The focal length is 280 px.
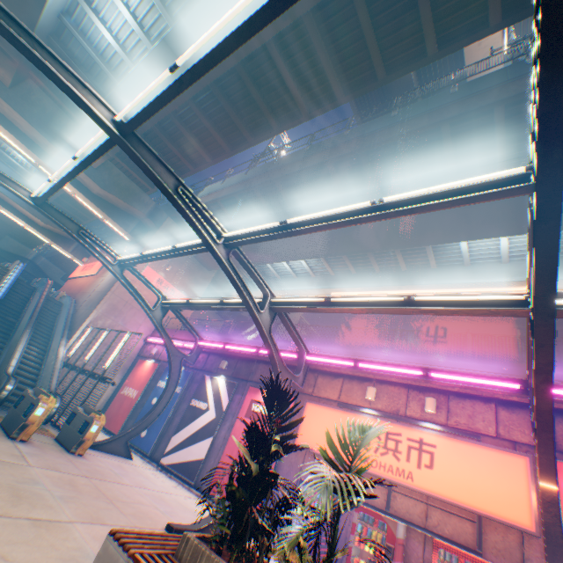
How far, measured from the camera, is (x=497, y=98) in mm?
10383

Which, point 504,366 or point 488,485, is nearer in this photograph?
point 488,485

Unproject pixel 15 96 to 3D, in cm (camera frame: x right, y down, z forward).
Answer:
(-1533, -1067, 1622)

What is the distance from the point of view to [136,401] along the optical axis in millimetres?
17016

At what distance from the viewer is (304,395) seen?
11688mm

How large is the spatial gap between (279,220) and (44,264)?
150ft

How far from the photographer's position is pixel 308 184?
52.7 feet

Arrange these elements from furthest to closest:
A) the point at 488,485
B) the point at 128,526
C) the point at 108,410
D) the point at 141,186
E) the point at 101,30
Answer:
the point at 141,186 → the point at 108,410 → the point at 101,30 → the point at 488,485 → the point at 128,526

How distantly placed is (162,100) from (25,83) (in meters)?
19.2

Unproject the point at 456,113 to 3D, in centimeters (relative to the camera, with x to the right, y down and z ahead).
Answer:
(693, -665, 1116)

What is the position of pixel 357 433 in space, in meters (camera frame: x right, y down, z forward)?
(1.30, 2.58, 4.79)

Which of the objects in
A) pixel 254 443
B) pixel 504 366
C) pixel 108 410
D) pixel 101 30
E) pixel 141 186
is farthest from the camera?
pixel 141 186

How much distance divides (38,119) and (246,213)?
1351 cm

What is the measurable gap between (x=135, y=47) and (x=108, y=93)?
12.9ft

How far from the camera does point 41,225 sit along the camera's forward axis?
94.8ft

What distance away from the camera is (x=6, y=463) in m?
6.63

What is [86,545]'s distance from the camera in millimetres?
4730

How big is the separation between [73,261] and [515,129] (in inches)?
2018

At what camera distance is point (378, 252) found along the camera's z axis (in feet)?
61.7

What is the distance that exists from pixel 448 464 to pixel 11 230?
49.3 meters

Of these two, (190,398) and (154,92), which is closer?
(154,92)

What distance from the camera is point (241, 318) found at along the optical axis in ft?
103

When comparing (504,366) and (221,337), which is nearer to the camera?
(504,366)
